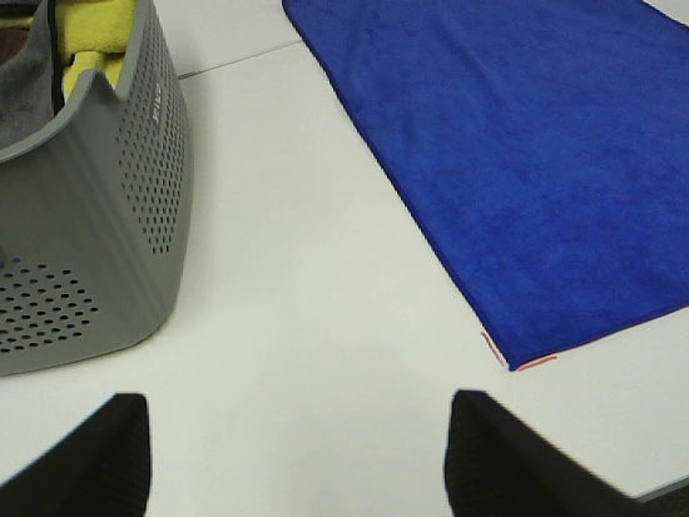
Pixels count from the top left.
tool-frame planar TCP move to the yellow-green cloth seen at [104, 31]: left: 14.1 cm; up: 7.6 cm
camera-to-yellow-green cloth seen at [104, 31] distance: 47.7 cm
